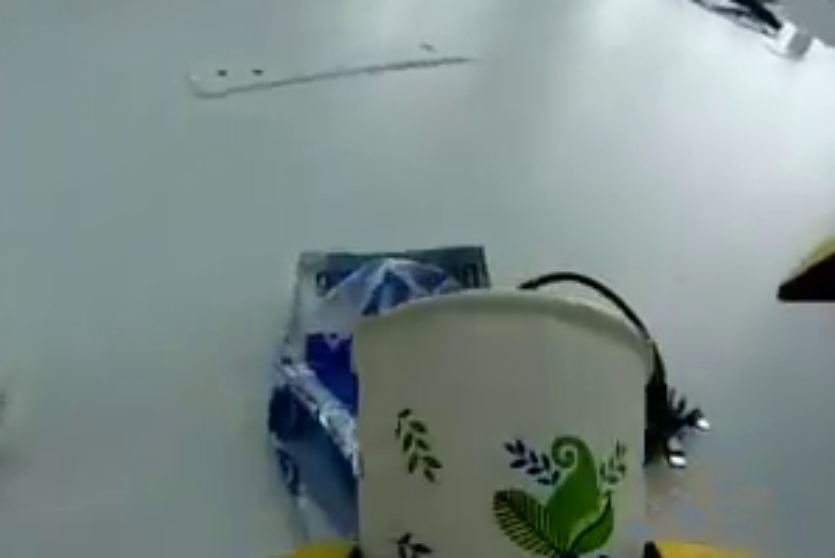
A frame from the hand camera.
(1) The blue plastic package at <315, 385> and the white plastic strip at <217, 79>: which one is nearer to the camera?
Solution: blue plastic package
